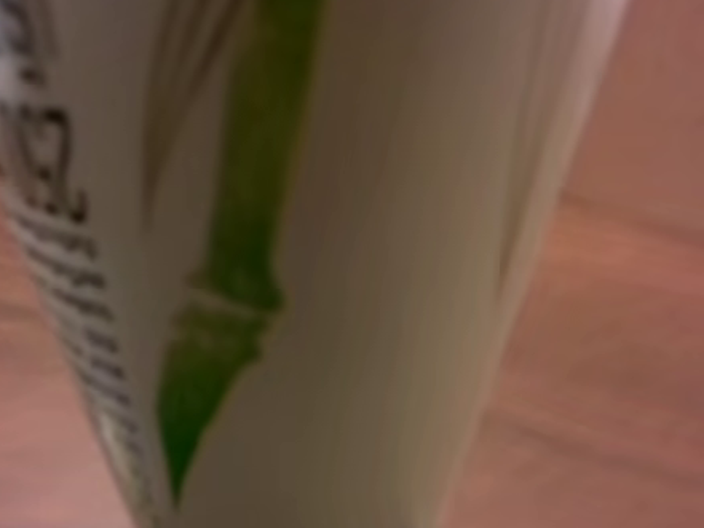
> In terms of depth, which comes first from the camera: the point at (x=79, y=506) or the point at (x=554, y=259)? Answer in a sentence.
The point at (x=79, y=506) sits closer.
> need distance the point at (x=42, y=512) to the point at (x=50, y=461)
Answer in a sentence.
They're about 2.4 cm apart.
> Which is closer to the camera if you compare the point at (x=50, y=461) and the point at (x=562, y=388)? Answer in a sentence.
It's the point at (x=50, y=461).
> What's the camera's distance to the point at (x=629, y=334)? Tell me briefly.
36.4 cm.
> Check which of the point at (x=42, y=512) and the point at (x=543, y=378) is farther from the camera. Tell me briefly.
The point at (x=543, y=378), by depth.
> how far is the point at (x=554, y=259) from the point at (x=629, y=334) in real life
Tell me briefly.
About 6.8 cm, straight-line.
